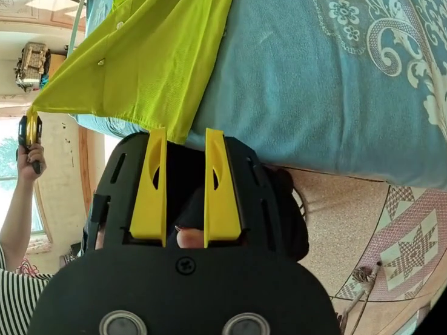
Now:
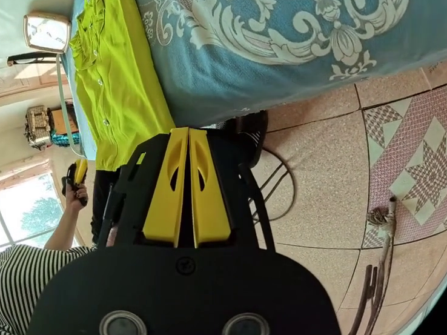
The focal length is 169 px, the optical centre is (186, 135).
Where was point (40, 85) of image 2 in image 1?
[50, 21]
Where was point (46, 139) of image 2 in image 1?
[36, 81]
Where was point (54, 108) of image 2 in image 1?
[55, 51]
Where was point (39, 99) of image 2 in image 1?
[43, 36]
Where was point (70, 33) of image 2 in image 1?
out of view
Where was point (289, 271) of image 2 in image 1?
on the gripper
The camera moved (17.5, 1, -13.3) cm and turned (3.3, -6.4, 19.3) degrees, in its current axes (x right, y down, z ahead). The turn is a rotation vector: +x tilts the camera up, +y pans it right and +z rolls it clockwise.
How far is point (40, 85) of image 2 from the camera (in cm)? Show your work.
Match in image 1: (50, 21)
Lens distortion: too large to triangulate
Depth by eye ~ 145.6 cm
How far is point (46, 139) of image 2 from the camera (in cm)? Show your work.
Match in image 1: (36, 81)
Lens distortion: too large to triangulate
Depth by eye ~ 177.6 cm
